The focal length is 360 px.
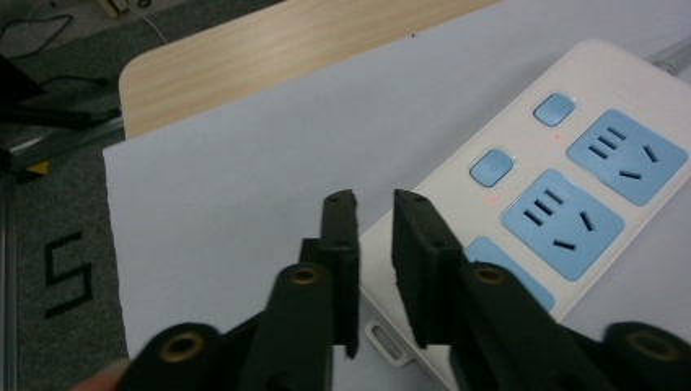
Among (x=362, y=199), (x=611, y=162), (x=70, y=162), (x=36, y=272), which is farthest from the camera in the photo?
(x=70, y=162)

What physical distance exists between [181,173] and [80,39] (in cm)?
159.3

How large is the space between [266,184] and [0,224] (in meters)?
1.328

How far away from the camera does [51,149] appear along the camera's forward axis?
3.798 feet

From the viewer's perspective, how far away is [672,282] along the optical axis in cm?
14.8

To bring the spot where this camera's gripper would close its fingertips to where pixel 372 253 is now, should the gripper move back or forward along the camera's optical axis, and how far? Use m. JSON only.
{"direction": "forward", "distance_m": 0.024}

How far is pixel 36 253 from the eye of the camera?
1.028 m

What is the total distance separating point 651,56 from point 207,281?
266 millimetres

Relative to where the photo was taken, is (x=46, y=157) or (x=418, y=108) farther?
(x=46, y=157)

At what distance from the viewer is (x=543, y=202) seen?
13.8cm

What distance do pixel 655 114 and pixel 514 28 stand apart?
0.099 metres

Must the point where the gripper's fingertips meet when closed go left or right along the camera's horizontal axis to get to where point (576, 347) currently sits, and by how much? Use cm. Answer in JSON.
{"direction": "right", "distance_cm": 2.4}

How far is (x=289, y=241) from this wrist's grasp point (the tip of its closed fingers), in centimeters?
7.2

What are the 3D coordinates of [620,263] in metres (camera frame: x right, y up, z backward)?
(0.120, -0.029, -0.153)

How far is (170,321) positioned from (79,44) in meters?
1.631

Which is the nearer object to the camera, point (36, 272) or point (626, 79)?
point (626, 79)

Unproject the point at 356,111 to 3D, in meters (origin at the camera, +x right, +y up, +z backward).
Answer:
(0.006, 0.048, -0.202)

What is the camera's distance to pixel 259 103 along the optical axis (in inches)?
8.31

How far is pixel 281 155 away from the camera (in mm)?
195

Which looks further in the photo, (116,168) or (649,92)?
(116,168)

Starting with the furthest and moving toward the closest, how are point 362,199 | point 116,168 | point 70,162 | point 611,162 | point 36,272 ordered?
point 70,162, point 36,272, point 116,168, point 362,199, point 611,162

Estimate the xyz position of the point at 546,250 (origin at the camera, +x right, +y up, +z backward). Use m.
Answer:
(0.075, -0.020, -0.130)

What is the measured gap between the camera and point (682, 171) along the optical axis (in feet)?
0.451

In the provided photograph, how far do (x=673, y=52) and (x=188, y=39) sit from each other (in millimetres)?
317

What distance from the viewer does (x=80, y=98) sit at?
122.2cm

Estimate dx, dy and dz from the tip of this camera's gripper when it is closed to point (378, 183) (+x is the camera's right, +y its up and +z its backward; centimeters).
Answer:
(0.7, 1.4, -6.8)

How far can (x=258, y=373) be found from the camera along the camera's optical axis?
0.049 meters
